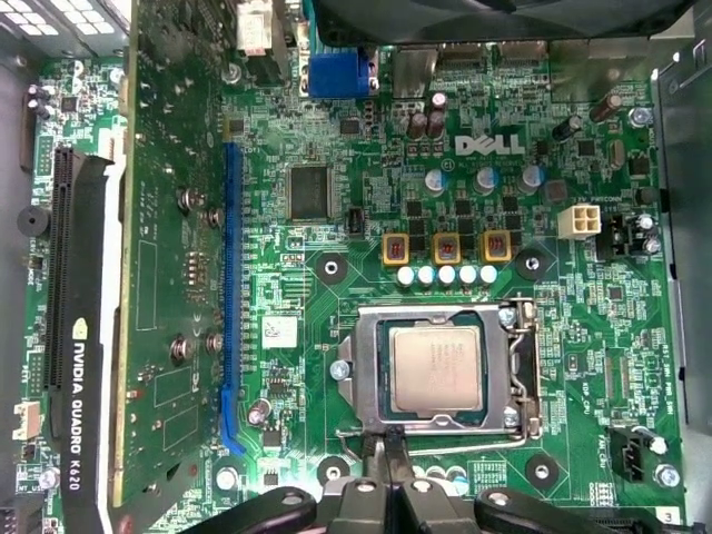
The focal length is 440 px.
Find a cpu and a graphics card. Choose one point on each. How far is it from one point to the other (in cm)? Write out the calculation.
Cpu: at (436, 373), depth ≈ 15.7 cm
Graphics card: at (77, 335), depth ≈ 9.6 cm
Offset across the image ≈ 9.3 cm
Depth offset = 15.7 − 9.6 = 6.1 cm
Distance = √(offset across the image² + depth offset²) = √(9.3² + 6.1²) = 11.1 cm
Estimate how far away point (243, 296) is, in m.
0.167
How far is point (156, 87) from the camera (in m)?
0.109
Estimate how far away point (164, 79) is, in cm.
11.3
